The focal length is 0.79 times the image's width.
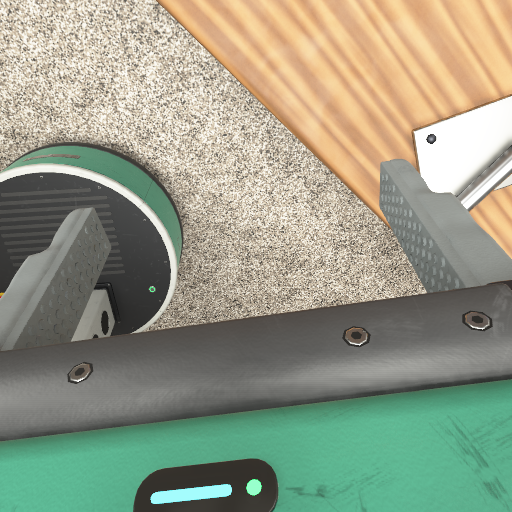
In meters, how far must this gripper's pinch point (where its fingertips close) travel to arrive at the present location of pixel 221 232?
1.242

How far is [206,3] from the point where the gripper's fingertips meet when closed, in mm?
358

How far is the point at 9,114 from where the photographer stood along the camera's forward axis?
1.163 metres

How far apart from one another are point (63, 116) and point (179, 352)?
1293mm

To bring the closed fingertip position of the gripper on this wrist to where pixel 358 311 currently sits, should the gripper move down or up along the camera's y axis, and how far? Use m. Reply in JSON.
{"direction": "down", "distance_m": 0.030}

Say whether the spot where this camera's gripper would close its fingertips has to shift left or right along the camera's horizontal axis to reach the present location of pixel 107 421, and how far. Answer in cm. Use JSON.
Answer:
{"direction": "left", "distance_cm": 1.7}

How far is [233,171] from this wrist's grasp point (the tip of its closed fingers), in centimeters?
115.8

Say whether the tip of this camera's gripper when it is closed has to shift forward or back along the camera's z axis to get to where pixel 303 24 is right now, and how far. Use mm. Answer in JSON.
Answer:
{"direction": "forward", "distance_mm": 277}

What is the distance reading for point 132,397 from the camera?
6.9cm

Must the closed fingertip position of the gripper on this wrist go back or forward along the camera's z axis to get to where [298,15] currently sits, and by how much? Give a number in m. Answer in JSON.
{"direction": "forward", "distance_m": 0.272}

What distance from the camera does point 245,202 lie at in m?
1.349

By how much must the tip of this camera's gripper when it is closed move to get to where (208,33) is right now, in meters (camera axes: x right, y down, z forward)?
(-0.044, -0.218, 0.275)

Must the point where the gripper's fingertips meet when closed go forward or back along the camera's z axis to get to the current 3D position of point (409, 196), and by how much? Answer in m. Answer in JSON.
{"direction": "back", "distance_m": 0.033}

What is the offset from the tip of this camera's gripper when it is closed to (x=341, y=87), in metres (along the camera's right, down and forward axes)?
(0.106, -0.175, 0.312)

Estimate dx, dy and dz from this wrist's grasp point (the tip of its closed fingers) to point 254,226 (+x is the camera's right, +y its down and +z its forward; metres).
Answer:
(0.002, -0.081, 1.233)

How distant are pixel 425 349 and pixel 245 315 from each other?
153.7 centimetres

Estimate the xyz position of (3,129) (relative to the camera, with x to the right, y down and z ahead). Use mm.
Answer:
(-727, -364, 1183)

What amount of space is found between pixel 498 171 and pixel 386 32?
0.219 meters

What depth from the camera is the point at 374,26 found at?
1.463 ft

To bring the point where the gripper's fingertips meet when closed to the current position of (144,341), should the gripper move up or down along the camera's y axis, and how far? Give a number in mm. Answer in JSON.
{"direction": "down", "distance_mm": 36}
